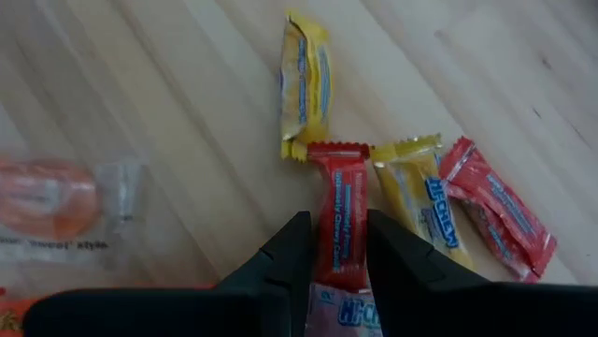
(1) If the red Hi-Chew sweet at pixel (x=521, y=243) were pushed a little toward the right edge of the frame, would it get farther from the centre?
Solution: Yes.
(2) If the photo were flipped vertically, which side would the red Hi-Chew sweet be on, right or left?
Solution: Right.
(3) Taking the top-left corner as the origin, which would have the maximum y pixel coordinate, the red Hi-Chew sweet or the yellow candy at pixel (x=306, y=74)?
Solution: The red Hi-Chew sweet.
